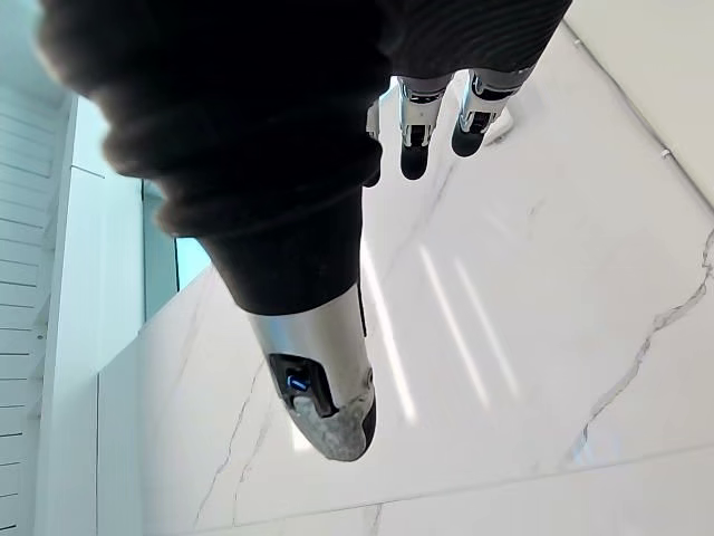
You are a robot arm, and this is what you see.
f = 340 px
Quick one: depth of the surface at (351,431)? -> Approximately 3.6in.
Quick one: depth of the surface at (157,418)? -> Approximately 44.5in.
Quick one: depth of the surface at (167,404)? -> Approximately 43.9in.
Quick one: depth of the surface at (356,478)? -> Approximately 26.3in.
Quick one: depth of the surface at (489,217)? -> Approximately 24.5in.
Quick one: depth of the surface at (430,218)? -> Approximately 27.1in.
